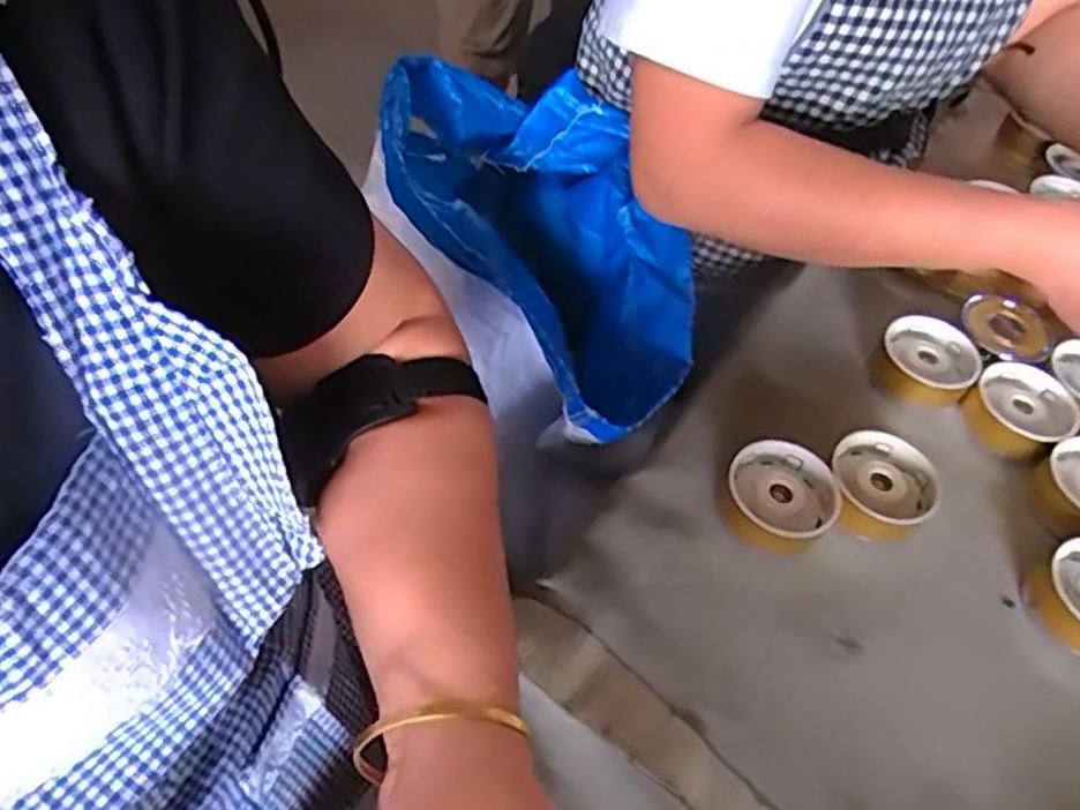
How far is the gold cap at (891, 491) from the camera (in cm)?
51.1
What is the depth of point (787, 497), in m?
0.476
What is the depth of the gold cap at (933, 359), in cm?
57.3
